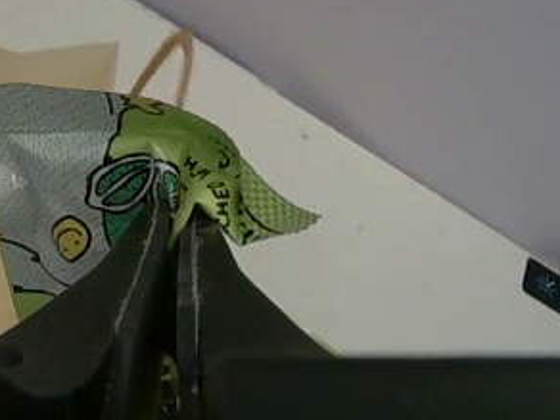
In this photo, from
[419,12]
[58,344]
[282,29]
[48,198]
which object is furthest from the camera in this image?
[282,29]

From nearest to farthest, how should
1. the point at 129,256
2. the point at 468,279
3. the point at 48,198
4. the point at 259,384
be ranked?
the point at 259,384 < the point at 129,256 < the point at 48,198 < the point at 468,279

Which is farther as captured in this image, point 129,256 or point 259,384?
point 129,256

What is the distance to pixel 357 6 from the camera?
510 mm

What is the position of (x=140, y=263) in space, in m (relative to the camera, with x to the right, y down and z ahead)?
(-0.020, 0.008, 0.109)

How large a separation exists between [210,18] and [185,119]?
44.3 cm

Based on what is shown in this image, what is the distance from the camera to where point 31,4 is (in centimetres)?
52.4

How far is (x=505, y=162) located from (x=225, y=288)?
19.94 inches

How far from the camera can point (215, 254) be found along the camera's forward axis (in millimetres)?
114

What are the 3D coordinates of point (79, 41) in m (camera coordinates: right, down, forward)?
(-0.146, -0.123, 0.530)

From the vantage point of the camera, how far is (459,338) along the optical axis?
571 mm

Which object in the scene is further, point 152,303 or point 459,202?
point 459,202

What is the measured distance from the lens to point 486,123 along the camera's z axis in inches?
21.74

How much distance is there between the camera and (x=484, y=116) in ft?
1.798

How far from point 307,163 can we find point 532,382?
1.774 ft

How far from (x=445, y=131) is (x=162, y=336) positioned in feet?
1.680

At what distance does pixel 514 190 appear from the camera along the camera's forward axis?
1.956ft

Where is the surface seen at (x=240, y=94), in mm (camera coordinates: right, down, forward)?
(-31, -89, 573)

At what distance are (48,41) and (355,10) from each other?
21.8 cm

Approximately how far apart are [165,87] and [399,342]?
0.812 feet

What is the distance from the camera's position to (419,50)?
20.54 inches

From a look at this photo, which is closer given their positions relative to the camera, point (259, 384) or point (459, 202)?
point (259, 384)

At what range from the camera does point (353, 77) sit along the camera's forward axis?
0.563m
